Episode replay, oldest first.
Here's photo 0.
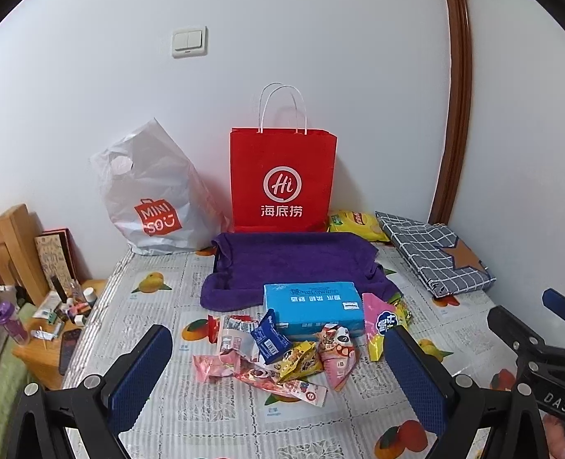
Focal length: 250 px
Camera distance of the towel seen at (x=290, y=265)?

about 548 mm

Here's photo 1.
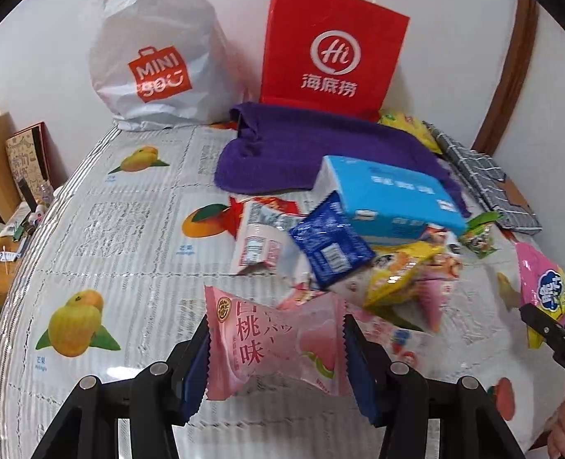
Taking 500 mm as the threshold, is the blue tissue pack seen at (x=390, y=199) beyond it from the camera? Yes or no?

no

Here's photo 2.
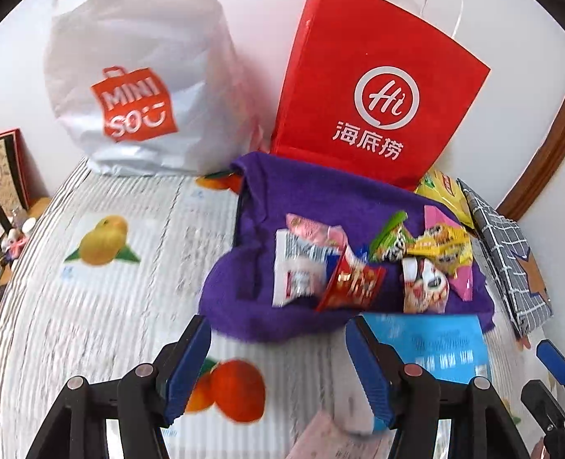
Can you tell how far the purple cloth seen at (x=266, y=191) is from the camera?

about 307 mm

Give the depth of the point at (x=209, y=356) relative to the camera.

about 173 mm

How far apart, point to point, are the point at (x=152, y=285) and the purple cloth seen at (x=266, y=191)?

about 172 mm

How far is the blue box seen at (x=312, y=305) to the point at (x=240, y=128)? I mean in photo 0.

about 455 mm

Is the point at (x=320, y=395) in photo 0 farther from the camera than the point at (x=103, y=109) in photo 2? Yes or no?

yes

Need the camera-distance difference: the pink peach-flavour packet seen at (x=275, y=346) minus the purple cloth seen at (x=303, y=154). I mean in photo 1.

about -265 mm

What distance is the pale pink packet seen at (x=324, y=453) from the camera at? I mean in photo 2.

about 127 mm

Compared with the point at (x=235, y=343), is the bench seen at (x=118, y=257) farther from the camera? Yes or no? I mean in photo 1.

yes

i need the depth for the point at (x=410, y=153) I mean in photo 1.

about 427 mm

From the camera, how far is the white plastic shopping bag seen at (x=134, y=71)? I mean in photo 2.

about 174 mm

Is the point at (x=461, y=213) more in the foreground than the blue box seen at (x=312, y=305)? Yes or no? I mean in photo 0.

no

